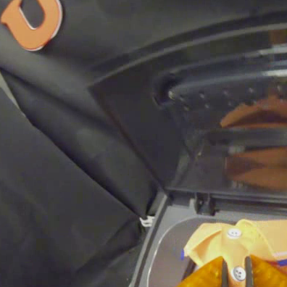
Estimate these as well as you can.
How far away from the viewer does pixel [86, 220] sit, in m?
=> 0.980
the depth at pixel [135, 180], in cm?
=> 104.2
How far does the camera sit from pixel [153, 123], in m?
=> 0.238
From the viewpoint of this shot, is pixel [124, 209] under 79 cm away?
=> No
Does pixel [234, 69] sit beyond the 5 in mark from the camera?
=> Yes
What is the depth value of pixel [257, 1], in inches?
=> 12.5
